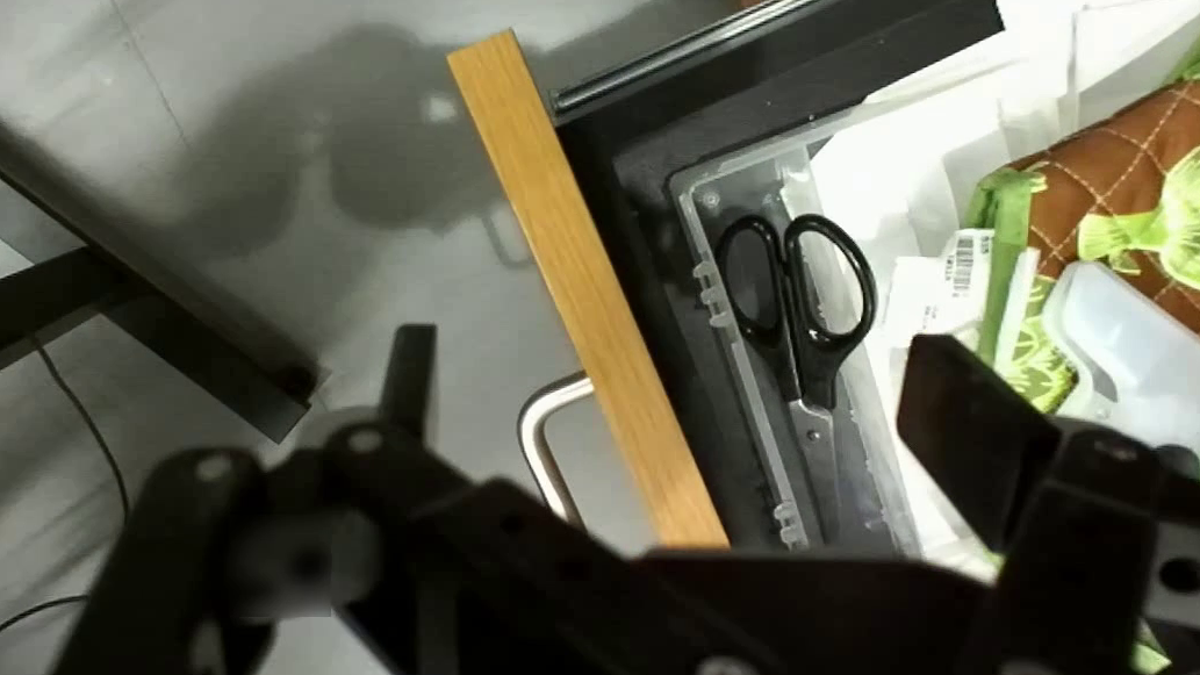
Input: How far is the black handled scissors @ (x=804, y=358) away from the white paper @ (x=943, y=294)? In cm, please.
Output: Approximately 5.3 cm.
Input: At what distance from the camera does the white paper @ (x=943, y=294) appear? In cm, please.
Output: Approximately 28.9 cm.
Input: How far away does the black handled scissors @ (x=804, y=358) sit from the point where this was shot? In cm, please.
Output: Approximately 31.8 cm.
